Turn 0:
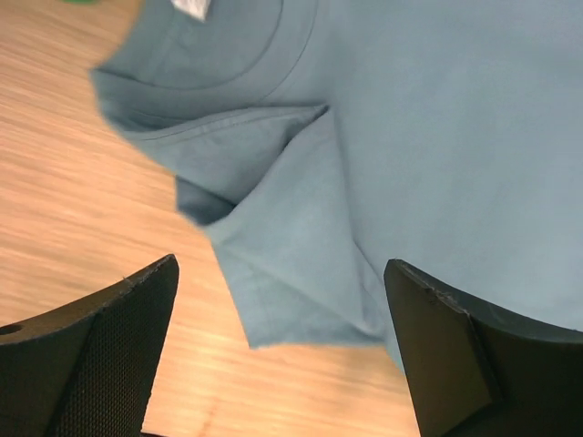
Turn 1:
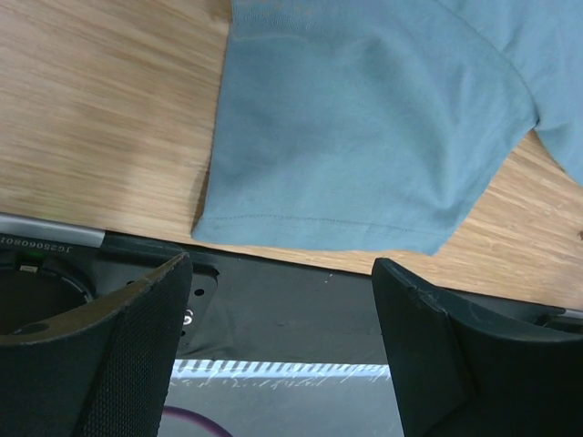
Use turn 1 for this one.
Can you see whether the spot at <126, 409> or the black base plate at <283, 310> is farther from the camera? black base plate at <283, 310>
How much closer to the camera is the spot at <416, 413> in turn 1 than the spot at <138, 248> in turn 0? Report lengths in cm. 18.5
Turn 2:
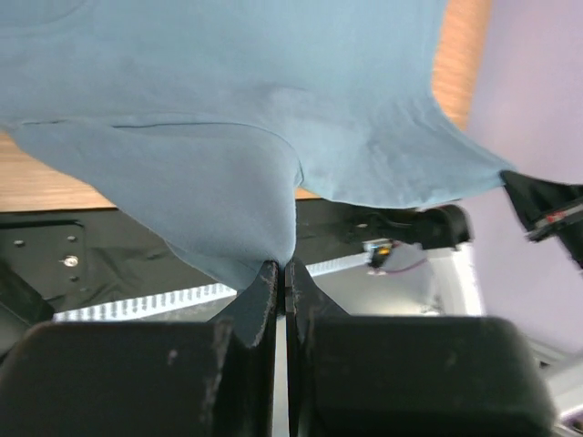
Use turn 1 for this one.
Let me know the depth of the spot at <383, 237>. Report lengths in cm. 26.1
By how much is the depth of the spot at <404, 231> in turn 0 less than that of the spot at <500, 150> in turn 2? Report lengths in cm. 49.3
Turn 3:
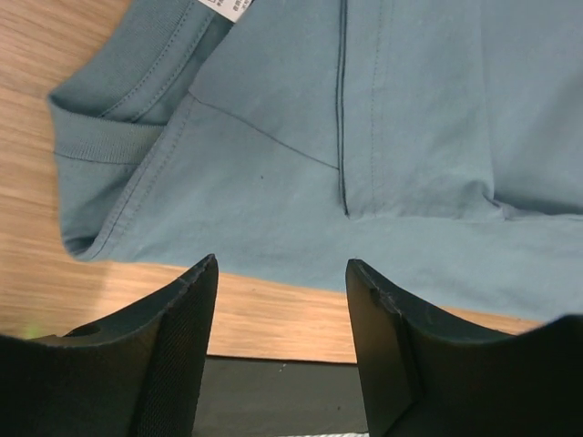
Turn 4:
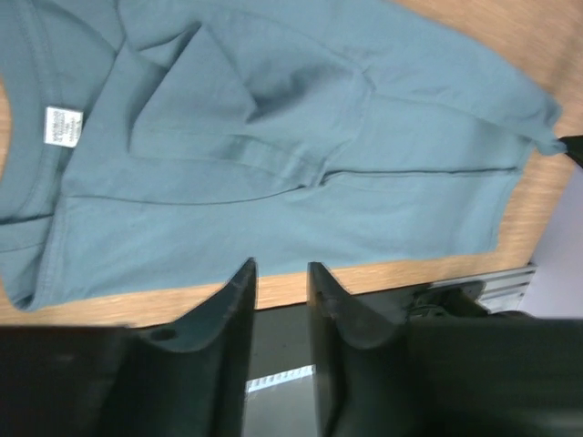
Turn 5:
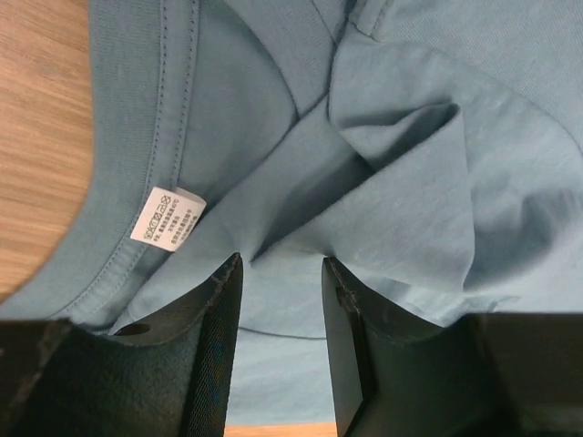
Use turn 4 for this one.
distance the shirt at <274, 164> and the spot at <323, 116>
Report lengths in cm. 6.5
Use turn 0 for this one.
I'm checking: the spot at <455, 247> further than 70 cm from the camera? nope
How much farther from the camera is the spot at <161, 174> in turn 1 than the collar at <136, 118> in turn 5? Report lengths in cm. 6.5
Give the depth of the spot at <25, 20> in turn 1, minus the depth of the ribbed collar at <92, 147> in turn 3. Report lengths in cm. -2.7
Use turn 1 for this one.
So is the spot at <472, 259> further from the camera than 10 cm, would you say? yep
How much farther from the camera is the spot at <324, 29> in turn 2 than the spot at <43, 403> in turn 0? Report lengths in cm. 39.9
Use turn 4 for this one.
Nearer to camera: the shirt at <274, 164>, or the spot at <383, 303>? shirt at <274, 164>
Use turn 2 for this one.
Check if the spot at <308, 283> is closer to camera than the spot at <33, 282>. yep
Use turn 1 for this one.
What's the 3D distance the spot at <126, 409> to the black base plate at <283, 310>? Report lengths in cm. 19.3
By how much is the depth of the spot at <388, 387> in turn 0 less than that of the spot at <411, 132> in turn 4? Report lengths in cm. 5.8
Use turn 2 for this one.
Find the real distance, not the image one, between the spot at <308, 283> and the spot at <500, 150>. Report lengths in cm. 83.6
